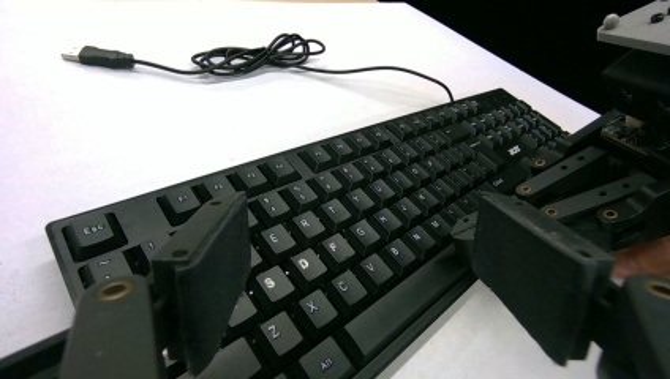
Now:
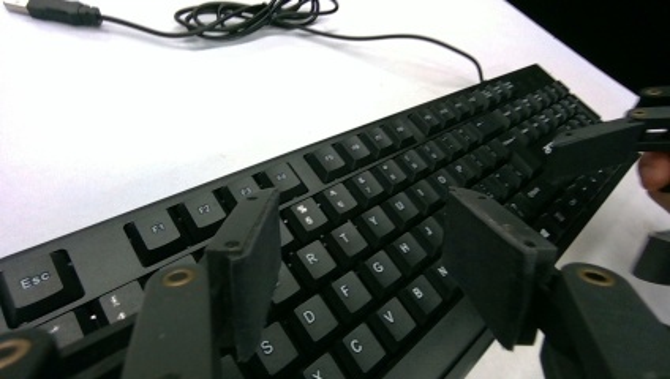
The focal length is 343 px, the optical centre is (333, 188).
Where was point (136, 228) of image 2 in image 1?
[166, 198]
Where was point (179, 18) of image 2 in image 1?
[195, 60]
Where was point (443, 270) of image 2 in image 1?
[416, 235]
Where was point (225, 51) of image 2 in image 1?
[232, 84]
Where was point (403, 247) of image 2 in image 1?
[382, 218]
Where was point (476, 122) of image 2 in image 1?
[445, 130]
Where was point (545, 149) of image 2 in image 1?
[510, 151]
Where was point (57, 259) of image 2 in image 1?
[109, 218]
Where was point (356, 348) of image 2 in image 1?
[342, 286]
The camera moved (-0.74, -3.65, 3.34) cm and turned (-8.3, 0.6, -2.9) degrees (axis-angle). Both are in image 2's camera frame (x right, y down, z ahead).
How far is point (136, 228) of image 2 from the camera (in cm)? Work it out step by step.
Match in image 1: (166, 198)
Lens distortion: small
Corrected for the turn = (166, 198) rotated by (8.3, -0.6, 2.9) degrees = (161, 139)
Shift in y = 139 − 228 = -89 px
Pixels from centre = 139 − 188 = -49 px
Depth = (focal length × move down − pixels from centre × move ahead) / shift = (343 × (-3.65) − (-49) × 3.34) / (-89) = (-1251.95 − (-163.66)) / (-89) = -1088.29 / (-89) = 12.2 cm
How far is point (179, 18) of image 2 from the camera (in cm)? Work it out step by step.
Match in image 1: (195, 60)
Lens distortion: small
Corrected for the turn = (195, 60) rotated by (8.3, -0.6, 2.9) degrees = (189, -9)
Shift in y = -9 − 18 = -27 px
Pixels from centre = -9 − 188 = -197 px
Depth = (focal length × move down − pixels from centre × move ahead) / shift = (343 × (-3.65) − (-197) × 3.34) / (-27) = (-1251.95 − (-657.98)) / (-27) = -593.97 / (-27) = 22.0 cm
